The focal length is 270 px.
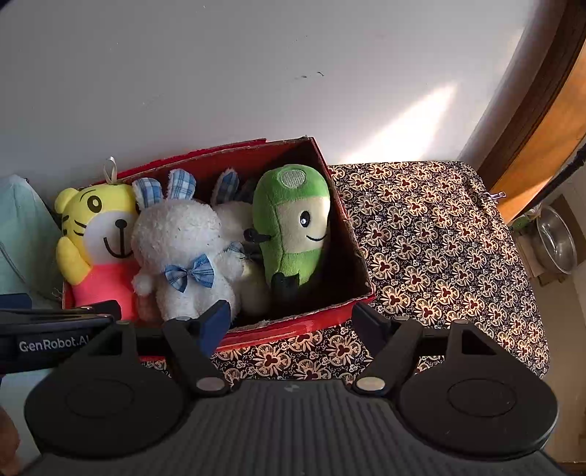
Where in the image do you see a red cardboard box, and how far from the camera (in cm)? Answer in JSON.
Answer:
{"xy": [352, 234], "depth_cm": 24.4}

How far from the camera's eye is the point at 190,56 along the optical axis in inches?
10.13

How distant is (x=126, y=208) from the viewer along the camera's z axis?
0.243m

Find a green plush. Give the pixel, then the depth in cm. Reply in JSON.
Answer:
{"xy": [293, 227], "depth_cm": 23.8}

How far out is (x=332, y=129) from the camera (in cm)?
40.5

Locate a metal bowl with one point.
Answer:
[556, 242]

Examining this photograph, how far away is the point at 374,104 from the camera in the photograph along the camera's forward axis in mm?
370

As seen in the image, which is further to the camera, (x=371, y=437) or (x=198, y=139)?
(x=198, y=139)

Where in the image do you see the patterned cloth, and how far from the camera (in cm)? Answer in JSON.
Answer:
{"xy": [440, 256], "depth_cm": 38.9}

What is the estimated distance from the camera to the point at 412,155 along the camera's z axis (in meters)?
0.487

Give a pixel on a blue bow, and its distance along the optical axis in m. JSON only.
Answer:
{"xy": [201, 271], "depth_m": 0.216}

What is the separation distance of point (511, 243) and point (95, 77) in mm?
737

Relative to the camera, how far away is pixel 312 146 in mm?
296

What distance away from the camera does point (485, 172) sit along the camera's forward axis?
1.745 ft

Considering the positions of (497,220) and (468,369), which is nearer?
(468,369)

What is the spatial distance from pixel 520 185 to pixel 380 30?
580 millimetres

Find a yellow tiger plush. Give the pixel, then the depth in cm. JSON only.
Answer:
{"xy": [99, 234], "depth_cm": 21.4}

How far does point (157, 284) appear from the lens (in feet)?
0.703

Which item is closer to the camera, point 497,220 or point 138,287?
point 138,287

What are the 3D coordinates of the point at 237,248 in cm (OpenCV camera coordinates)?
(-5.3, 1.0, 25.8)

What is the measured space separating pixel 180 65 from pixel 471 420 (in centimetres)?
38.0

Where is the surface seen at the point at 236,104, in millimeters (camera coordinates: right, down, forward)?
(-77, -183, 336)

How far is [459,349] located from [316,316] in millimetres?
161
